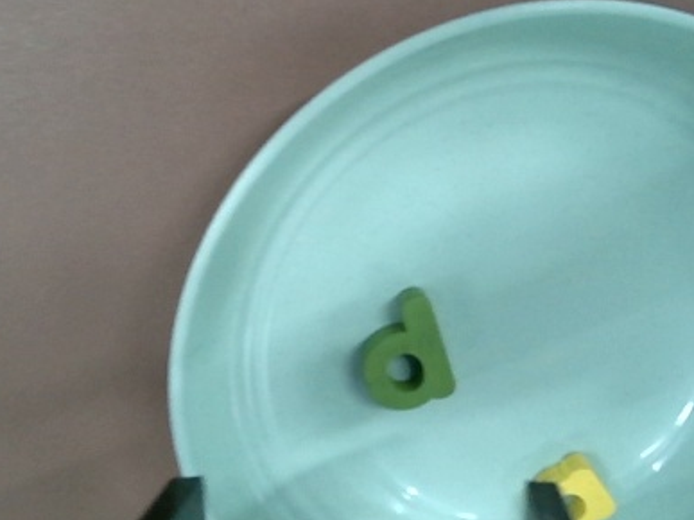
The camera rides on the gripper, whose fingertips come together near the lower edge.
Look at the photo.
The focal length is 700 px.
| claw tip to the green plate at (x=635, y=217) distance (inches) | 4.2 |
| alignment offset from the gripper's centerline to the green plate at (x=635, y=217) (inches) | 2.9 right, 2.6 up |
